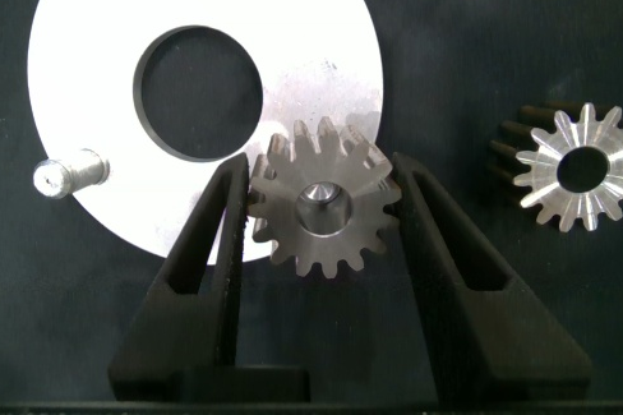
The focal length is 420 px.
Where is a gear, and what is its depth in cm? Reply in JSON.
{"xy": [298, 210], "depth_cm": 11.1}
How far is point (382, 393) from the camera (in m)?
0.187
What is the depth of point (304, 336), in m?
0.185
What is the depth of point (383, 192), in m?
0.106
